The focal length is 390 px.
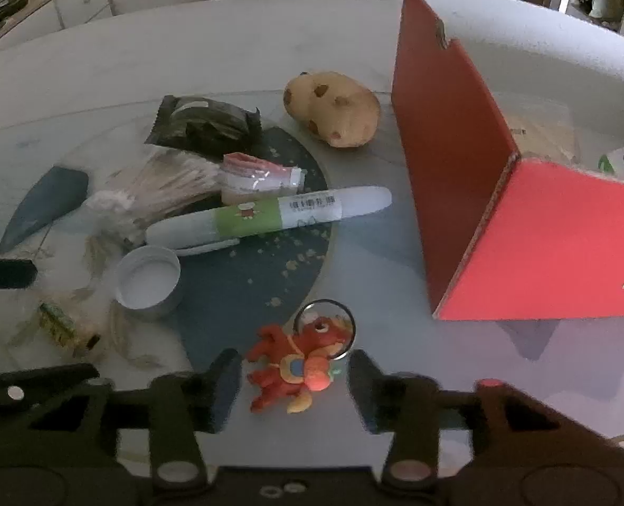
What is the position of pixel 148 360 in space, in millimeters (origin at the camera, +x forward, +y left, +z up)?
(181, 82, -54)

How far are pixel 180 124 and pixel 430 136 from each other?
0.159m

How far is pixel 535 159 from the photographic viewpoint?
0.105 m

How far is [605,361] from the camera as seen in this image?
176mm

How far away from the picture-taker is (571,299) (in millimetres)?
171

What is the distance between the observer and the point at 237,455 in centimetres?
15.5

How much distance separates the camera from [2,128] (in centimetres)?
32.9

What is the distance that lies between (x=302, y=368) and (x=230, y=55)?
35.4 centimetres

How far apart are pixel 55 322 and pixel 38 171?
0.181 metres

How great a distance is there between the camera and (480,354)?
18.3 centimetres

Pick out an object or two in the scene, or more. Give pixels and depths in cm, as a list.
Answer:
- red box (542,218): 12.4 cm
- red dragon keychain (299,368): 14.3 cm

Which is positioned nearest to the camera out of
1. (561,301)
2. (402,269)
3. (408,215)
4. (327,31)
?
(561,301)

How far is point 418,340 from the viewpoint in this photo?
18.9 cm

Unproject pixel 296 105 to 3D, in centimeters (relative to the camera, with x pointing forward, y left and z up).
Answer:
(26.1, 1.0, 10.3)

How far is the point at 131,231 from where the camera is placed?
21.4cm

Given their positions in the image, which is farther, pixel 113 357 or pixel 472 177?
pixel 113 357

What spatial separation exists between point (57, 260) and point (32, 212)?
0.215 feet
